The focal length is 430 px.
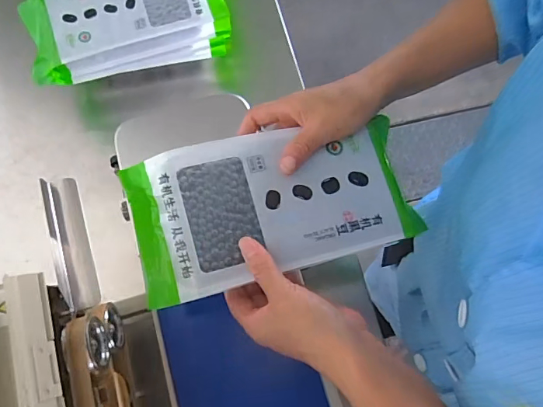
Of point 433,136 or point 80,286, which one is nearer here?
point 80,286

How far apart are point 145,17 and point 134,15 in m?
0.017

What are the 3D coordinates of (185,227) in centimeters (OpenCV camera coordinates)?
(-6.9, 1.9, 34.9)

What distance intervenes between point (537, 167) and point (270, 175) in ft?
0.643

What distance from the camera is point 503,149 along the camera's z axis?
329 millimetres

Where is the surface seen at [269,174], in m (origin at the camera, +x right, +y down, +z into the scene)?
(-0.002, -0.025, 0.373)

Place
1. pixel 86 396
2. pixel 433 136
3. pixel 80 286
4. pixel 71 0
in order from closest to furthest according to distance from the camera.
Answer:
pixel 86 396 < pixel 80 286 < pixel 71 0 < pixel 433 136

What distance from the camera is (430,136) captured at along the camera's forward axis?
1.449 meters

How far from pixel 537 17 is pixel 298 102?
208 mm

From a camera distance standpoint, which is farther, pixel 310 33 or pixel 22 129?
pixel 310 33

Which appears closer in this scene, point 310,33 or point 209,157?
point 209,157

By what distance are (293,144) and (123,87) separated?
449 mm

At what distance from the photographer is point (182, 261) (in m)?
0.344

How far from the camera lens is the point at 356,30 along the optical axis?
1.683 meters

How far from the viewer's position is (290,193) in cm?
37.2

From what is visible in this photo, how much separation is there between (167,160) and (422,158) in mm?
1253

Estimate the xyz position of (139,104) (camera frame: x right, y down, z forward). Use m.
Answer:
(-0.223, -0.167, 0.731)

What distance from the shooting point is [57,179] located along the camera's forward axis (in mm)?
637

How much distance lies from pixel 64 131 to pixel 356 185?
50.7 centimetres

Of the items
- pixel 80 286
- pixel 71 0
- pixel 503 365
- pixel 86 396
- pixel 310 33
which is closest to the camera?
pixel 503 365

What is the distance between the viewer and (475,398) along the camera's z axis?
28.1 centimetres

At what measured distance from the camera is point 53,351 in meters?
0.304

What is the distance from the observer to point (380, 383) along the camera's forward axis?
11.21 inches
